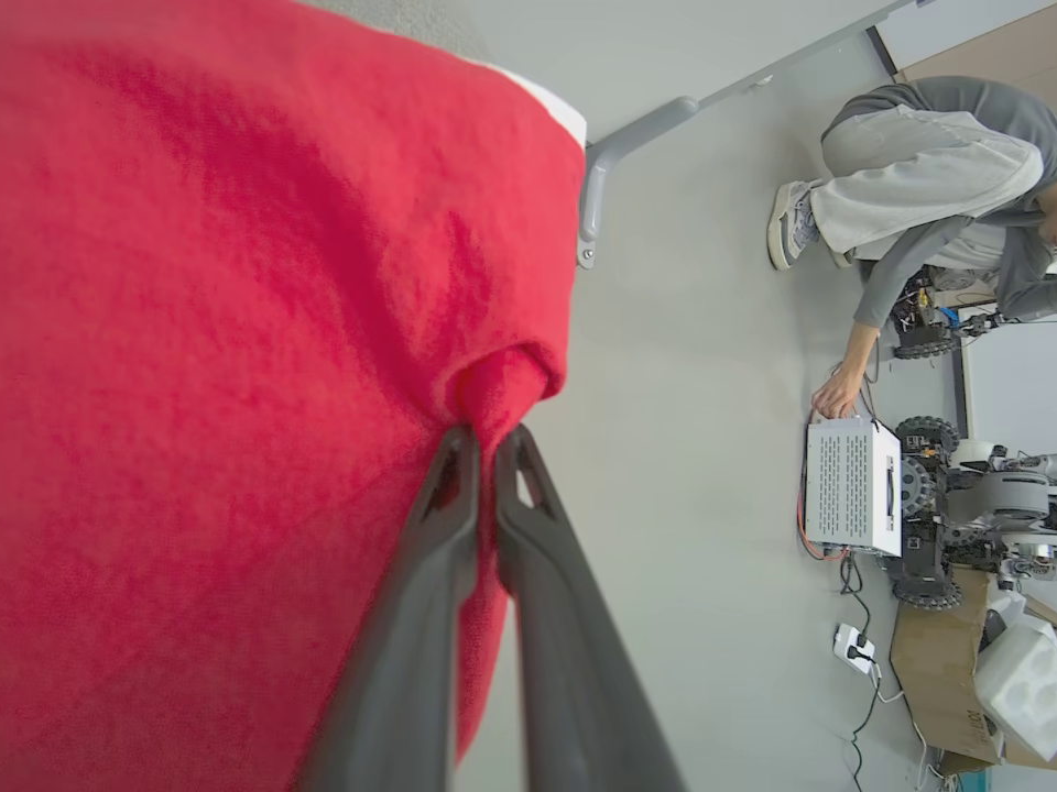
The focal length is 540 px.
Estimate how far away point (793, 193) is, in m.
1.533
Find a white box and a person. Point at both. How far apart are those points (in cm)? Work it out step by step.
White box: at (851, 484), depth ~ 138.3 cm
Person: at (949, 187), depth ~ 124.2 cm
Difference across the image ~ 74.1 cm
Depth difference = 138.3 - 124.2 = 14.1 cm
Distance = sqrt(difference across the image**2 + depth difference**2) = sqrt(74.1**2 + 14.1**2) = 75.4 cm
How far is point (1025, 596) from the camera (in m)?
1.975
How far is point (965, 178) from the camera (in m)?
1.215
